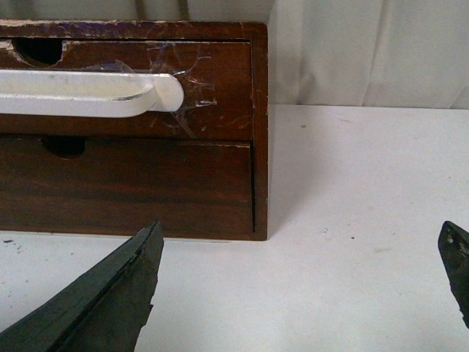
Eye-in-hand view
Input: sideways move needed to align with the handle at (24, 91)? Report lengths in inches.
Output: left 7.3 inches
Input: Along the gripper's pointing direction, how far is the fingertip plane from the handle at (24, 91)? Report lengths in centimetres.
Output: 15.8 centimetres
